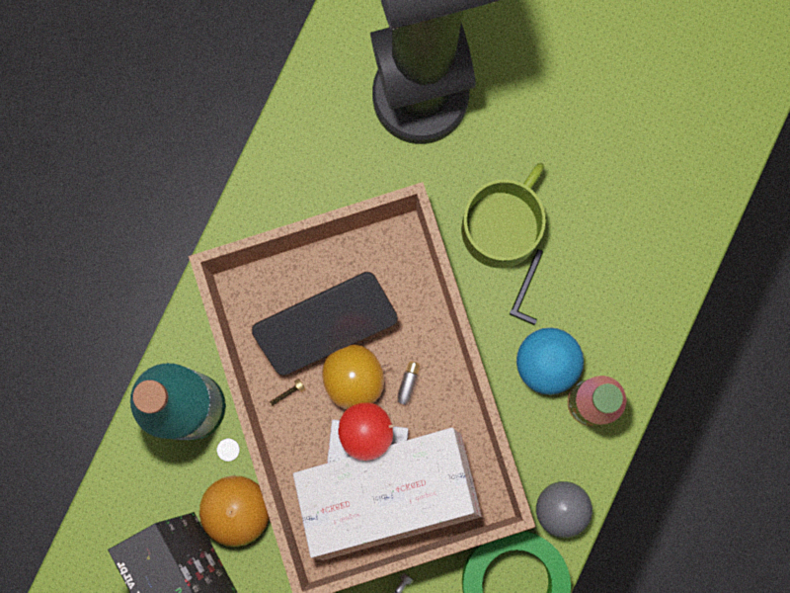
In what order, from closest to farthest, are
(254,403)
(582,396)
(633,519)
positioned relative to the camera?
(582,396) → (254,403) → (633,519)

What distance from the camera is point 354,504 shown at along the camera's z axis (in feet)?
5.44

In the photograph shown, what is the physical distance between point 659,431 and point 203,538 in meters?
0.95

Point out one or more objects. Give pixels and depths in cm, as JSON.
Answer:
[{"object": "ball", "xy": [564, 509], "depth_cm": 168.0}, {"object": "coin", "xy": [228, 450], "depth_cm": 174.7}]

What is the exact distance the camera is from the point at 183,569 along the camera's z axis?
1473mm

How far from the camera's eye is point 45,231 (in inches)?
96.82

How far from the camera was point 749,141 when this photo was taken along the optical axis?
70.16 inches

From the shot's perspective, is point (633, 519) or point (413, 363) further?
point (633, 519)

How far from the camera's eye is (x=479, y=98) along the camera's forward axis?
178.8 cm

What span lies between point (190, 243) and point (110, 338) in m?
0.19

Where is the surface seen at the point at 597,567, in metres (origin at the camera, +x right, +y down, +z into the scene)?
(0.312, 0.417, 2.404)

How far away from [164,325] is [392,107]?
0.38 metres

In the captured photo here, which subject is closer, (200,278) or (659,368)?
(200,278)

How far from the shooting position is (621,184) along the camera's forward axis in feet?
5.83

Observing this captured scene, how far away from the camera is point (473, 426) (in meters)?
1.75

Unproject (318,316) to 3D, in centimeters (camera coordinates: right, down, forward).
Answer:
(-8.3, 2.2, 168.4)

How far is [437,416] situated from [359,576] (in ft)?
0.73

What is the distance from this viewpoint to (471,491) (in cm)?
164.4
